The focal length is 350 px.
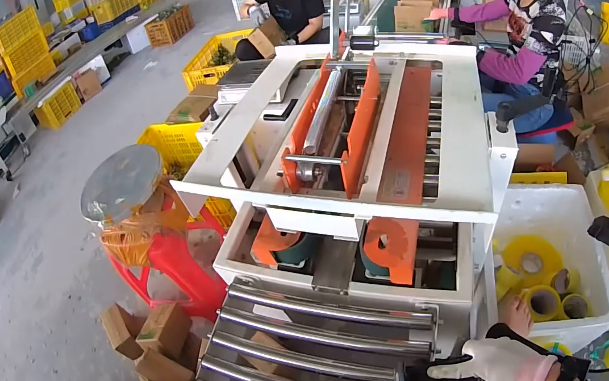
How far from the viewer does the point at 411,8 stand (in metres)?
1.565

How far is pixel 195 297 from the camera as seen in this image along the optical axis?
114.3 centimetres

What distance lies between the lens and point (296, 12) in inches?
77.44

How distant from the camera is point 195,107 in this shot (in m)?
1.648

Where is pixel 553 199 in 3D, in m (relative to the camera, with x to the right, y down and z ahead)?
(0.807, 0.052, 0.932)

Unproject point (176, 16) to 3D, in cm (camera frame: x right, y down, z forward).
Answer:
(-184.0, -221.1, 403.4)

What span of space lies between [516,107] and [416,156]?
26.1 cm

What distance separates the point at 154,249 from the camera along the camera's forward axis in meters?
0.968

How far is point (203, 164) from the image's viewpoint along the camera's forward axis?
63.7 centimetres

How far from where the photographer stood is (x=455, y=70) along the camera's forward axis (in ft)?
2.294

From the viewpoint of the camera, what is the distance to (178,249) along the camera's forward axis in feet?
3.502

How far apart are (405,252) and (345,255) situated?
15.2cm

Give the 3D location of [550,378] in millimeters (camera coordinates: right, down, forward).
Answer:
(266, 236, 287)

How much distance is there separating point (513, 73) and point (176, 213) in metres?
1.211

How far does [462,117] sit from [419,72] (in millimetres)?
438

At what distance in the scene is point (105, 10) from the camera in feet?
16.004
